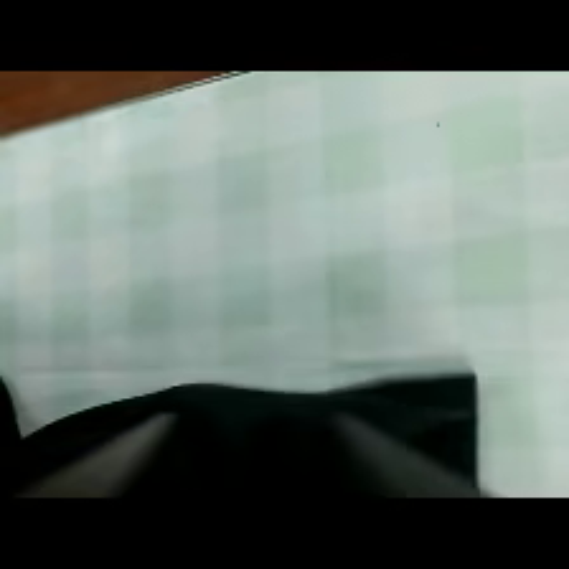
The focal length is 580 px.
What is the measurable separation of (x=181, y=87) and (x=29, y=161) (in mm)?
154

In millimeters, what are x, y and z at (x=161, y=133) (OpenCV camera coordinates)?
(-65, -138, 439)

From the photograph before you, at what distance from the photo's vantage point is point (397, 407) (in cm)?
34.9

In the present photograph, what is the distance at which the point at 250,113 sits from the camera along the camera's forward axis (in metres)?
0.409

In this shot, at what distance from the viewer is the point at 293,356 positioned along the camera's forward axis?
383 mm

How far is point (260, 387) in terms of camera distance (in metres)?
0.392

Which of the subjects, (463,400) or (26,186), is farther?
(26,186)

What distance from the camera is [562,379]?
0.315 metres

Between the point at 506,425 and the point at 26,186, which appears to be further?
the point at 26,186

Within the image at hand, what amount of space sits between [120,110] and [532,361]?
1.132 feet

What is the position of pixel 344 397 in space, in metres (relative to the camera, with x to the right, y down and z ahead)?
(0.061, 0.051, 0.365)

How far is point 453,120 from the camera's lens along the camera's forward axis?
35.1 centimetres

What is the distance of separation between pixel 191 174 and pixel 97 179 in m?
0.087

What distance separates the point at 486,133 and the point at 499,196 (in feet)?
0.129

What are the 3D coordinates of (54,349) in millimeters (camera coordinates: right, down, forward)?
(-156, 27, 473)

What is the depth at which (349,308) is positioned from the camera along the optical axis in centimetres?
36.8

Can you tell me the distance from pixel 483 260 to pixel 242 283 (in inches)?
6.09

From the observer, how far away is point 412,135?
14.16 inches

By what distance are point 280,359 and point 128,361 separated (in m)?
0.125

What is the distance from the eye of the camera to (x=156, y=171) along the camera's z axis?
17.28 inches

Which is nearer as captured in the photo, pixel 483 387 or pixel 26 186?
pixel 483 387
